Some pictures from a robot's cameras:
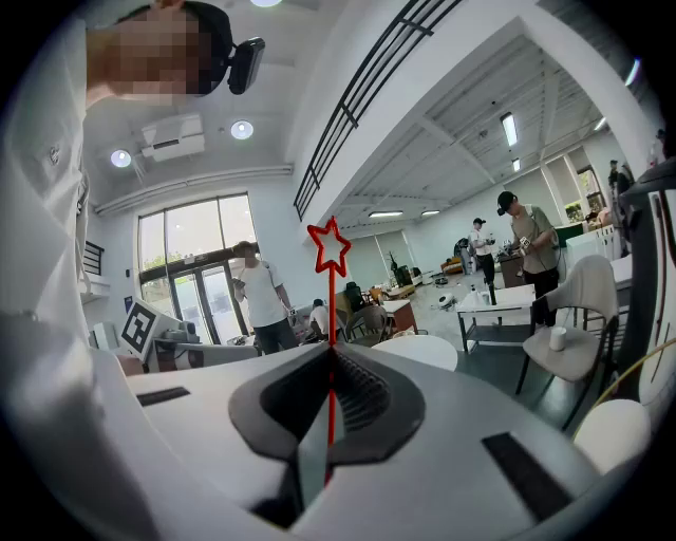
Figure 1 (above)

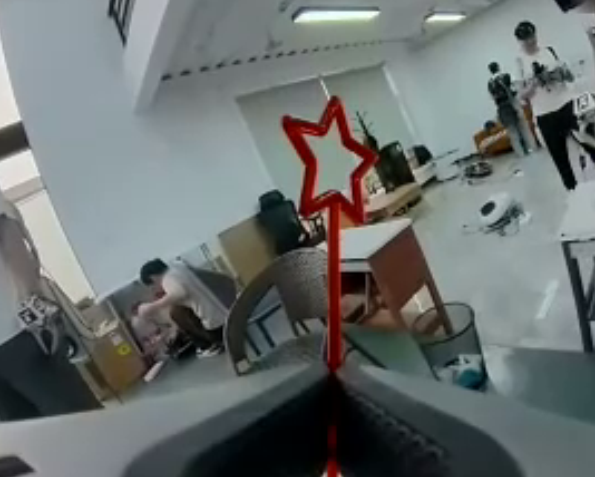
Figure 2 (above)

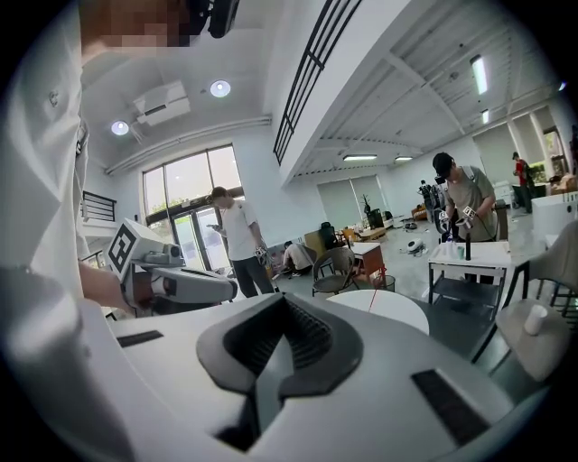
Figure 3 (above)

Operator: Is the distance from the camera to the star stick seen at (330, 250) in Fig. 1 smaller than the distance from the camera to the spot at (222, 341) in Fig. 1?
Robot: nope
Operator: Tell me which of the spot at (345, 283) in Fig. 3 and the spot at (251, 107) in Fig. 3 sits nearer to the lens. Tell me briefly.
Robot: The spot at (345, 283) in Fig. 3 is the nearer one.
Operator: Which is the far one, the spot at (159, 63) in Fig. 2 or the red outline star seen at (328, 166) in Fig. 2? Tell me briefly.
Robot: I think the red outline star seen at (328, 166) in Fig. 2.
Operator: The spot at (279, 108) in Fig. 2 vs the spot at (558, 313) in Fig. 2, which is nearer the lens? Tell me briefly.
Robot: The spot at (558, 313) in Fig. 2, I think.
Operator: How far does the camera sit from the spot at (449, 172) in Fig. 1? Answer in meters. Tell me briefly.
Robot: It's 2.93 m away.
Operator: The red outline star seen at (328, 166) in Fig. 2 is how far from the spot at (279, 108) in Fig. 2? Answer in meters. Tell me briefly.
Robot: 1.10 m
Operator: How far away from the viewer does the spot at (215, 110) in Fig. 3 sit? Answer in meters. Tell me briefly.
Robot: I'd say 3.03 m.
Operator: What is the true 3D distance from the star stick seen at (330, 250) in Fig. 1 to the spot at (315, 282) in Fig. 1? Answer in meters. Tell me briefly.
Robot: Around 1.14 m.
